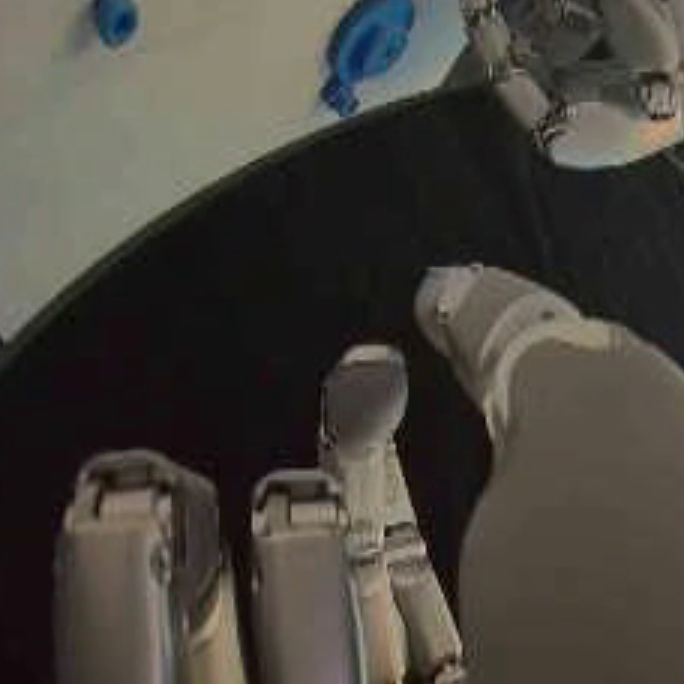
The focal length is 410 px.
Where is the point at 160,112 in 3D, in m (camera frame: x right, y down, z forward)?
(-0.090, -0.088, 0.183)

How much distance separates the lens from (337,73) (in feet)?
0.799

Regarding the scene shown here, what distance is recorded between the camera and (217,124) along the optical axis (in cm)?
22.2

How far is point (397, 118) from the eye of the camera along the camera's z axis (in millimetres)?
357

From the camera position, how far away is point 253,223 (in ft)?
0.920

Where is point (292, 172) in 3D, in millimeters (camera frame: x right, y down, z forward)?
(-39, -99, 298)

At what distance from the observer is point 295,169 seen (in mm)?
300

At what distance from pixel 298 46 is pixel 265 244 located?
106mm

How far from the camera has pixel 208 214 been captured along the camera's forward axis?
266 mm

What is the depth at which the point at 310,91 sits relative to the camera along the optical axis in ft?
0.852

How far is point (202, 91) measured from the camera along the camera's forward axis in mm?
194

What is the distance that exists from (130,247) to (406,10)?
0.646ft

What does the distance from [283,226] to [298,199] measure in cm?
2.1

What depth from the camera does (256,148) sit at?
0.269m

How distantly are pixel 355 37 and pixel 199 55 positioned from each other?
0.094 m

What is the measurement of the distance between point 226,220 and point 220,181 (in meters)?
0.021

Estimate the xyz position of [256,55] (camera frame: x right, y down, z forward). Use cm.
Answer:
(-5.1, -11.9, 20.0)

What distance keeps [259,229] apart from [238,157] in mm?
42
